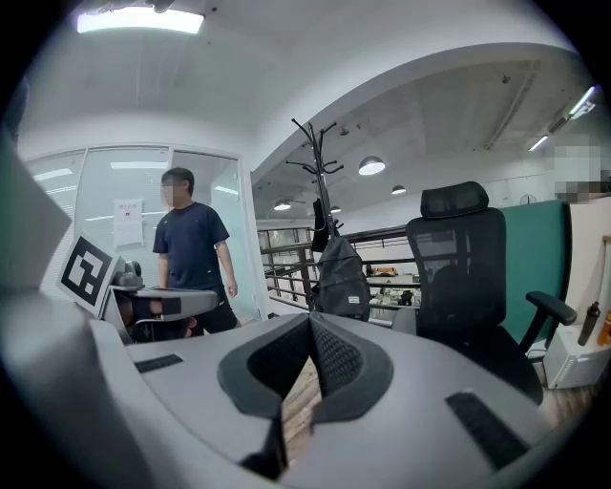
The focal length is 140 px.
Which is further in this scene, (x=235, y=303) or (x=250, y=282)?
(x=235, y=303)

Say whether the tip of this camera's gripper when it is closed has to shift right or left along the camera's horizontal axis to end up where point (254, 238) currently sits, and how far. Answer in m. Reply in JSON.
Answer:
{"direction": "left", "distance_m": 0.728}

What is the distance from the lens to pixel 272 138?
158.0cm

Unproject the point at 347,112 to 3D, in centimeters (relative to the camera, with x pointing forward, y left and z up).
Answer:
(107.7, -36.6, 124.3)

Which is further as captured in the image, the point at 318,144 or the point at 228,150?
the point at 228,150

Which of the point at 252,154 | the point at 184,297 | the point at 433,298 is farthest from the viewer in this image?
the point at 252,154

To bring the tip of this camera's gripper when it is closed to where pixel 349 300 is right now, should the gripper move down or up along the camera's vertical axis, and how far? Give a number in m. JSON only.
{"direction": "down", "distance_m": 0.216}

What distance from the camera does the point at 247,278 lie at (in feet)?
6.076

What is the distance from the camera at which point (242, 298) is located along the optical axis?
2.006 metres

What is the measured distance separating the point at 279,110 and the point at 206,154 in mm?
1113

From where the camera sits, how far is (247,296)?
75.01 inches

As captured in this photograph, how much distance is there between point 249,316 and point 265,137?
8.542 feet

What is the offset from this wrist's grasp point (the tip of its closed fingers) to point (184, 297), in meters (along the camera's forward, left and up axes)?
(0.013, 0.125, -0.005)

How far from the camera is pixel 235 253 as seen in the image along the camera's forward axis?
1.984 metres

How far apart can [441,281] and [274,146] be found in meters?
1.993

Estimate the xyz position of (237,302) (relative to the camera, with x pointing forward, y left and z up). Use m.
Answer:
(2.106, 1.172, -0.969)

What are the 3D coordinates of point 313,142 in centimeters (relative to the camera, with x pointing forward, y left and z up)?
(79.6, -2.5, 62.2)

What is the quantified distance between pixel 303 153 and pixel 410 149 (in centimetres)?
308.9

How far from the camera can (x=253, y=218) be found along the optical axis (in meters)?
1.878

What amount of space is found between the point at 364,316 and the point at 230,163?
2.456m

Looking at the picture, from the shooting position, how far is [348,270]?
0.637 metres

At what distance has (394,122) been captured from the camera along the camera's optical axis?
243.6 centimetres

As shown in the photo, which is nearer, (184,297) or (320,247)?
(184,297)

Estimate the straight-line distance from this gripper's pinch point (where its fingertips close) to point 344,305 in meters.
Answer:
0.603

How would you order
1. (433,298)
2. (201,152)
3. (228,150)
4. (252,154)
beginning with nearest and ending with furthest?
(433,298)
(201,152)
(228,150)
(252,154)

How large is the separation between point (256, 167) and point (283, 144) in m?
0.589

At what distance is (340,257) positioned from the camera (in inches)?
26.37
